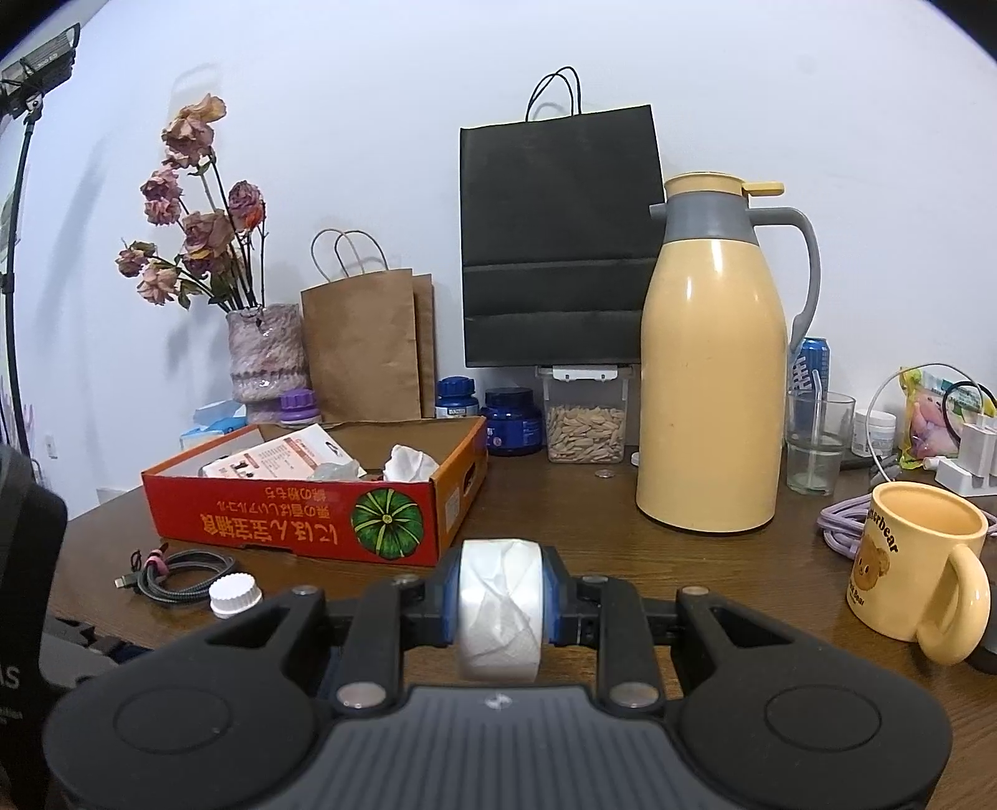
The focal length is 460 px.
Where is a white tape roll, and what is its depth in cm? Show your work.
Position in the image: (500, 603)
Opposite edges: (458, 607), (542, 612)
Size in the image = √((542 - 458)² + (612 - 607)²) = 84 px
Actual size ≈ 2.0 cm
Depth = focal length · actual size / size in the image = 460 · 2.0 / 84 = 11.0 cm
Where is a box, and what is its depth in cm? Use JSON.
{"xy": [368, 521], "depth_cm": 34.5}
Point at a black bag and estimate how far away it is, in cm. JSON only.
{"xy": [559, 234], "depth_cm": 51.4}
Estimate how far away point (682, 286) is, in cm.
34.9
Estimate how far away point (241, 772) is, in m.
0.04
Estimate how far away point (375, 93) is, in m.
0.59
